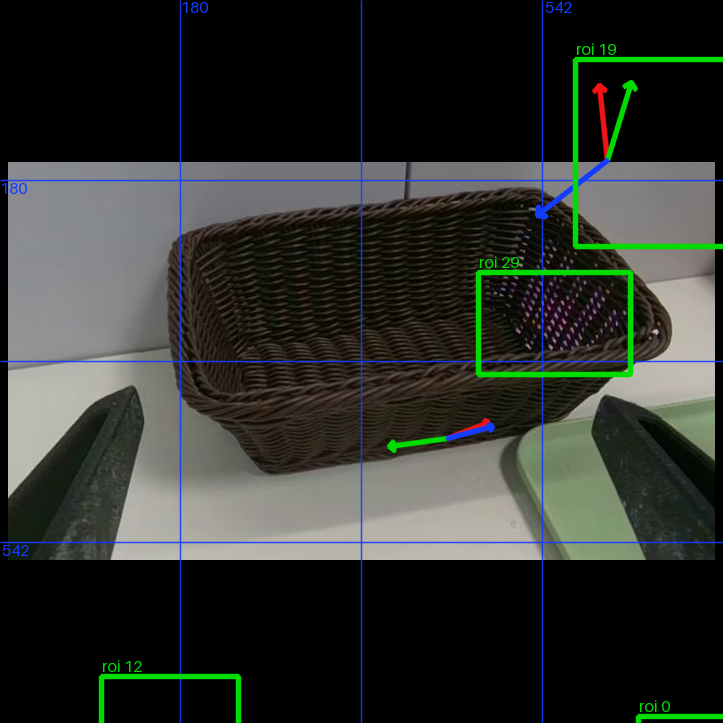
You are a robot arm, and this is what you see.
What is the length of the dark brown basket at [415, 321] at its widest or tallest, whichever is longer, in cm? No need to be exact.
30
